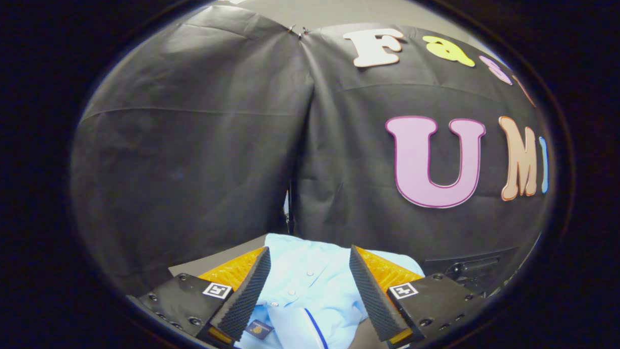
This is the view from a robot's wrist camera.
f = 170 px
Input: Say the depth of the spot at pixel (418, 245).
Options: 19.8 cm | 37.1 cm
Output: 37.1 cm
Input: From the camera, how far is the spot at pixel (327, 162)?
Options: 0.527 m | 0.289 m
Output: 0.527 m
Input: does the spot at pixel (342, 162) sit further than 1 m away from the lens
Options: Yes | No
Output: No
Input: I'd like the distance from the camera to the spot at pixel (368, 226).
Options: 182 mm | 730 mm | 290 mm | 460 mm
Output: 460 mm
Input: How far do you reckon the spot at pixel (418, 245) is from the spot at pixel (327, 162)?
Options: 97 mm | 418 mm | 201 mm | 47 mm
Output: 418 mm
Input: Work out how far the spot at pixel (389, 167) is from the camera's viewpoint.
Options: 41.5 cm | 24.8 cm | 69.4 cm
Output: 41.5 cm
